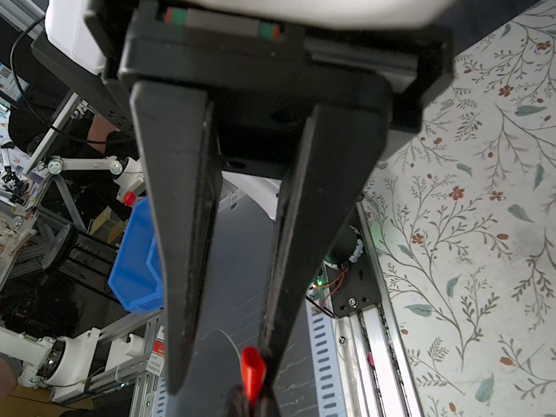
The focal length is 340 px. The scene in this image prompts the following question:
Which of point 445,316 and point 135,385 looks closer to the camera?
point 445,316

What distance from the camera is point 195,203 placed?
0.082 meters

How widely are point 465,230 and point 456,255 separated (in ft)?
0.113

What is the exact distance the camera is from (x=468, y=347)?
1.266 feet

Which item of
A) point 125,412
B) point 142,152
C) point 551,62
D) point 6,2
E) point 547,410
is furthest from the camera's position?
point 125,412

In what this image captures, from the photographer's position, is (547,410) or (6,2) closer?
(547,410)

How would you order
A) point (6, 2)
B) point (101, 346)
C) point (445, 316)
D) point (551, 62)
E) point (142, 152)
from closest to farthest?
point (142, 152), point (445, 316), point (551, 62), point (6, 2), point (101, 346)

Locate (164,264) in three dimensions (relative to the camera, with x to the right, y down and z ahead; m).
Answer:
(-0.031, 0.014, 0.089)

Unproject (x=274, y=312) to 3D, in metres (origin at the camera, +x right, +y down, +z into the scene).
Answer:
(-0.001, 0.028, 0.097)

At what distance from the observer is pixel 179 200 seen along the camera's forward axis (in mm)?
83

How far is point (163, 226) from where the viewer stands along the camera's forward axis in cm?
8.7

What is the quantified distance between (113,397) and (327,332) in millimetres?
580

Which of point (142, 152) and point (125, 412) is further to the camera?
point (125, 412)

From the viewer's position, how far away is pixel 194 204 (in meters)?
0.082

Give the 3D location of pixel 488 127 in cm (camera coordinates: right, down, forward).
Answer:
(29.4, -10.5, 50.0)

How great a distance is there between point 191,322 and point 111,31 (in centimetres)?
7.7

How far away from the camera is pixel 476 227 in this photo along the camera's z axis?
1.451ft

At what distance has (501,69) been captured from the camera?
534 millimetres

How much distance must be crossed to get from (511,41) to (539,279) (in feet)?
1.178

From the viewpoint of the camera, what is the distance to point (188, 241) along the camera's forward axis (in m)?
0.084

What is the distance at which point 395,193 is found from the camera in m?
0.546

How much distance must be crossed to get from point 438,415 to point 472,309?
114 mm

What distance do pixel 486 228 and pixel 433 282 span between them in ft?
0.290
